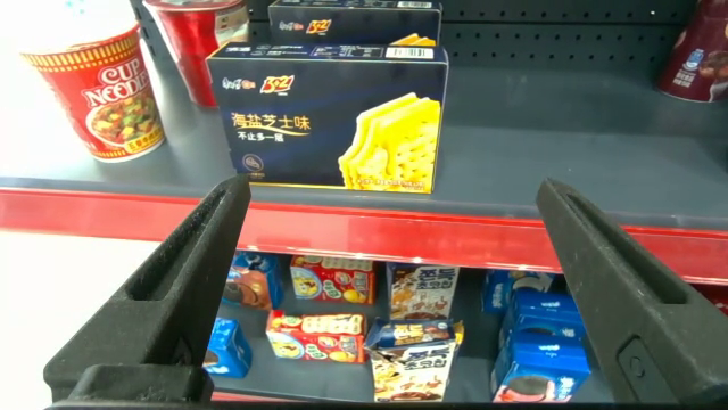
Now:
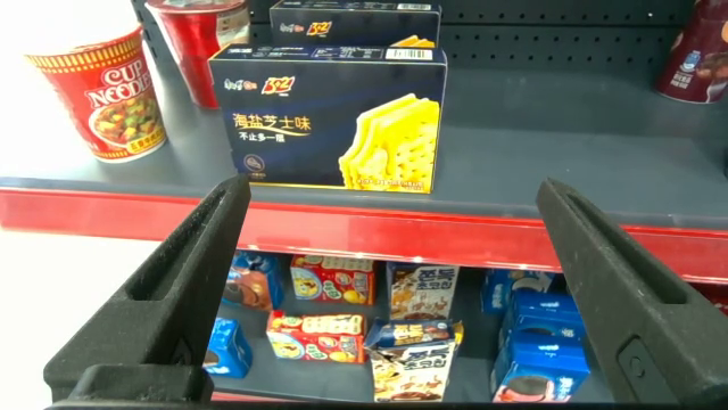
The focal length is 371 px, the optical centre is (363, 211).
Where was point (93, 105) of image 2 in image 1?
[90, 104]
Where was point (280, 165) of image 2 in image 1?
[279, 165]
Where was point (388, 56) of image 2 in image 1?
[388, 54]
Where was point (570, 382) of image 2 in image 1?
[571, 382]
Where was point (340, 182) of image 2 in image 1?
[340, 182]
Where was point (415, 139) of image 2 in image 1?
[416, 139]
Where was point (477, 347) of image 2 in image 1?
[477, 347]
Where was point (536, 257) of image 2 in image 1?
[536, 258]
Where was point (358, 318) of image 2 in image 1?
[359, 318]
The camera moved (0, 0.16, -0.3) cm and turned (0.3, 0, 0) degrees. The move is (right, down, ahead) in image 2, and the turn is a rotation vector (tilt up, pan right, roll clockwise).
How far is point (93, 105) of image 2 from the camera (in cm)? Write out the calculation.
Match in image 1: (90, 104)
Lens distortion: small
Corrected for the turn = (90, 104) rotated by (-0.3, 0, 0) degrees = (90, 106)
Disparity in x = 90 - 93 = -3 px, too small to triangulate
Estimated depth ≈ 32.2 cm
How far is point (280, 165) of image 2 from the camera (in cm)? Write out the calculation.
Match in image 1: (279, 165)
Lens distortion: small
Corrected for the turn = (279, 165) rotated by (-0.3, 0, 0) degrees = (279, 167)
Disparity in y = 167 - 165 = 2 px, too small to triangulate
Estimated depth ≈ 32.5 cm
